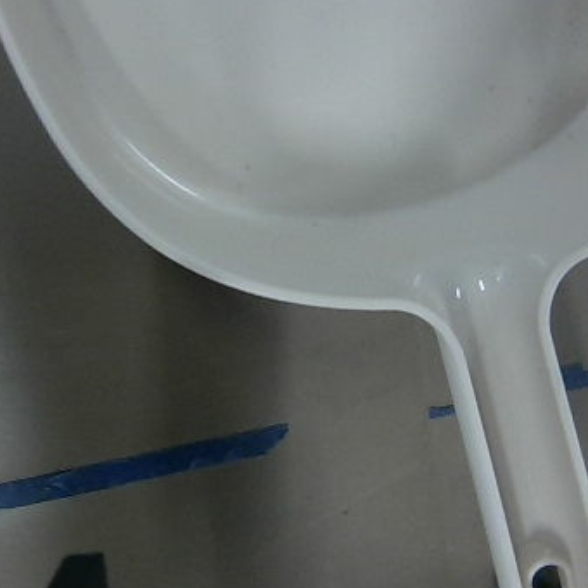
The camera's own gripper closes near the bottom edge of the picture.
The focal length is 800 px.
Only counting the approach direction, the handle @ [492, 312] is forward of the fingertip plane by 0.070 m.
To point straight at the handle, the robot's hand shifts in its camera picture up.
In the left-right direction, the handle is displaced from the claw by 0.045 m right.
